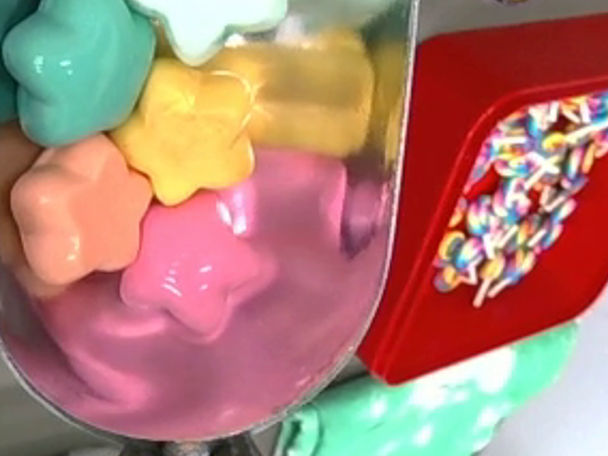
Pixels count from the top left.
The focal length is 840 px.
the surface at x=424, y=144 / the surface at x=328, y=409 distance - 210 mm
the surface at x=521, y=337 distance from lens - 539 mm
excess range of the surface at x=328, y=409 relative to the surface at x=238, y=67 - 416 mm
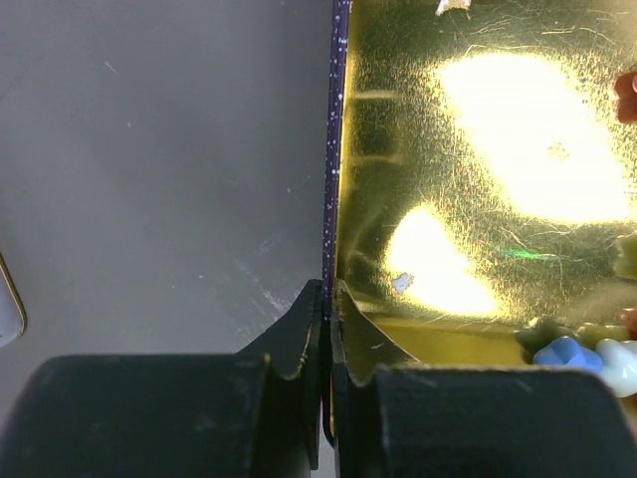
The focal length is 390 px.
the surface at x=412, y=129 / the surface at x=356, y=206 distance - 37 mm
the surface at x=412, y=129 distance from lens - 150 mm
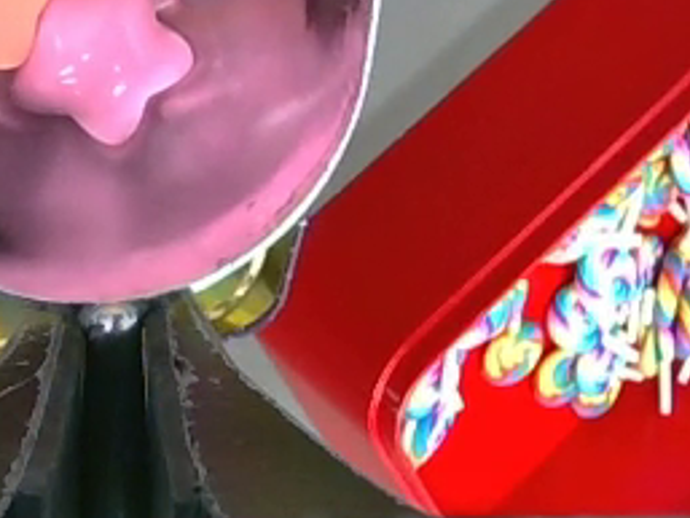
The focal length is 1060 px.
the surface at x=484, y=347 / the surface at x=559, y=299 distance - 34 mm
the surface at x=468, y=369 distance from lens - 376 mm
